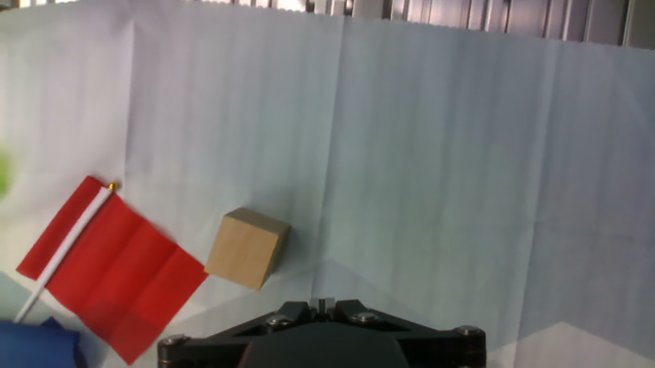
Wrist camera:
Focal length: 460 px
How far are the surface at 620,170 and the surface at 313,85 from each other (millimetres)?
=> 330 millimetres
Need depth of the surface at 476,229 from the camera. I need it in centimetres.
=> 49.2 centimetres
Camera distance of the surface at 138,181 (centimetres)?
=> 50.6 centimetres
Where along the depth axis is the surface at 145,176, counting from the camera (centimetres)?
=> 50.6 centimetres
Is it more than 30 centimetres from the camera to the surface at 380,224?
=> yes
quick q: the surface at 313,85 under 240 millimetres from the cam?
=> no
